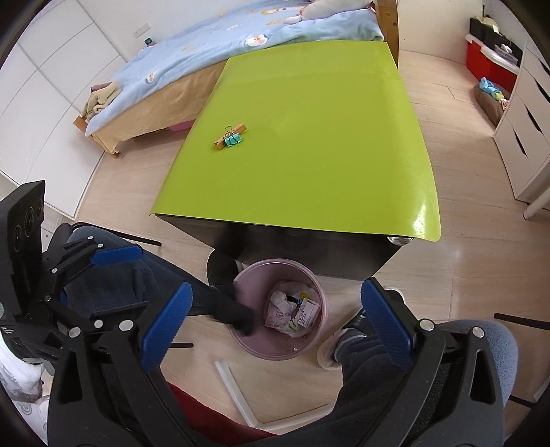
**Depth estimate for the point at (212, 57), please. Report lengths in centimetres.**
55.9 cm

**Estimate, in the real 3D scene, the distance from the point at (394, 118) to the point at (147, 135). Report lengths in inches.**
62.5 in

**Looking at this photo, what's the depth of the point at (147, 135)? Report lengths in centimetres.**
126.8 cm

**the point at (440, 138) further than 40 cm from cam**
yes

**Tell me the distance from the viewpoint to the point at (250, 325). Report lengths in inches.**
17.4 in

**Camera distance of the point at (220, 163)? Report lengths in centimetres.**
32.5 cm

